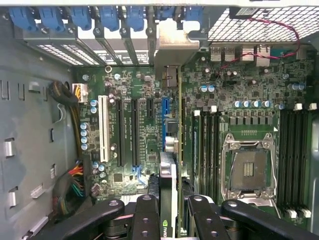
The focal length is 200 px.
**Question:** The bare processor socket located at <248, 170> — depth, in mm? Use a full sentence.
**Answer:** From the viewpoint of this photo, the bare processor socket located at <248, 170> is 275 millimeters away.

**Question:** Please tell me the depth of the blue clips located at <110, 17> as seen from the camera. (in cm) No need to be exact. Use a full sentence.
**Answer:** Seen from the camera, the blue clips located at <110, 17> lies at a depth of 14 centimeters.

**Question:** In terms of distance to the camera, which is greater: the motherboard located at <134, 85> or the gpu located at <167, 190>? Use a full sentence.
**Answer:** Between the motherboard located at <134, 85> and the gpu located at <167, 190>, the more distant from the lens is the motherboard.

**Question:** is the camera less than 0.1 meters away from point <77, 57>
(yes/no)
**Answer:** no

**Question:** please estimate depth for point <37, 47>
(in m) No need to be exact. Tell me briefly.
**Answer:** From the lens, point <37, 47> is about 0.17 meters away.

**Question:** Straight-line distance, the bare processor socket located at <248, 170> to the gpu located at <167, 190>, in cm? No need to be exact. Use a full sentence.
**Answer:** The Euclidean distance from the bare processor socket located at <248, 170> to the gpu located at <167, 190> measures 19 centimeters.

